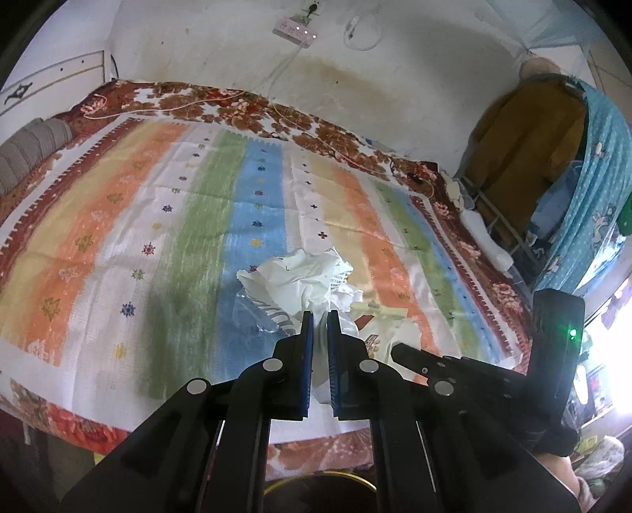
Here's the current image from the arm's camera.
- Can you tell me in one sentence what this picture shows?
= A black two-jawed gripper holds crumpled white material over a bed with a striped, multicoloured sheet, with clothes hanging on a rack to the right.
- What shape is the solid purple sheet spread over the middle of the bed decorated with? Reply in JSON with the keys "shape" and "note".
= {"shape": "small flowers or stars", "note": "The sheet isn't solid purple; it has stripes of white, green, blue, orange and yellow."}
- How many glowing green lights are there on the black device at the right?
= Just one
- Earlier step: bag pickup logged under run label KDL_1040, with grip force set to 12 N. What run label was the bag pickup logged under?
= KDL_1040
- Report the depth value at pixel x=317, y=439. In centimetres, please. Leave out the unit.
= 24.5
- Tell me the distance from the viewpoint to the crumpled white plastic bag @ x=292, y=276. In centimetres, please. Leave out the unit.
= 16.8
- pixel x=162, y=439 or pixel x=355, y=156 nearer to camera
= pixel x=162, y=439
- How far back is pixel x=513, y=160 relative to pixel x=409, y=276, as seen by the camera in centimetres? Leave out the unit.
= 30.6
